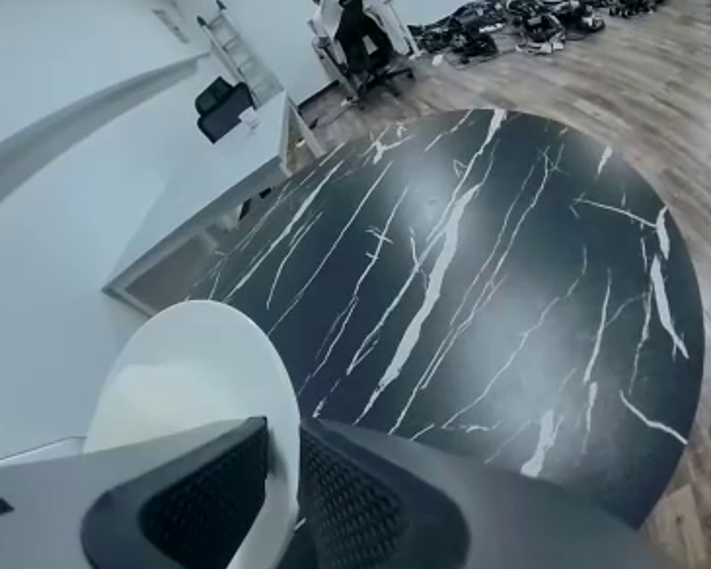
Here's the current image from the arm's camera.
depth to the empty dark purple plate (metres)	not in this picture
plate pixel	(x=186, y=377)
